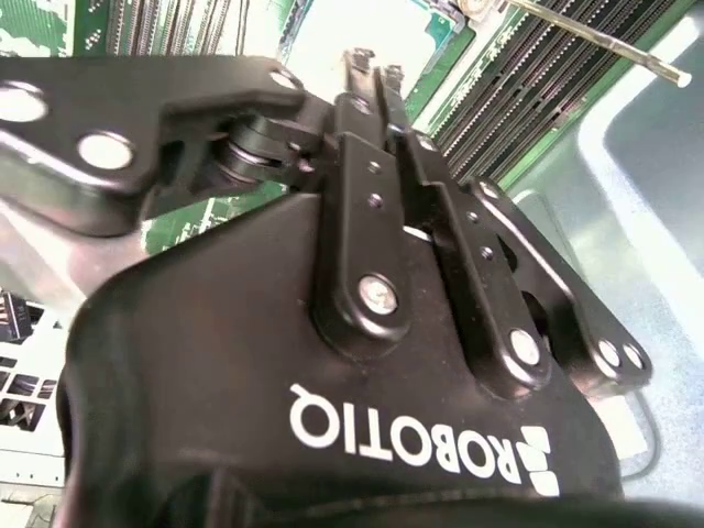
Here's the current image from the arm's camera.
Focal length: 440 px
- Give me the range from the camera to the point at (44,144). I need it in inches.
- 2.6in
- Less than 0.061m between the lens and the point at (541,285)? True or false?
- False
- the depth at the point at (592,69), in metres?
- 0.156m
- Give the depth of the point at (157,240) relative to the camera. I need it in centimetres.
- 21.8cm
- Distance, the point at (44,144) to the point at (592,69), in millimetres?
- 170mm
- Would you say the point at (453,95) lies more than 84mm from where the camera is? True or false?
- True
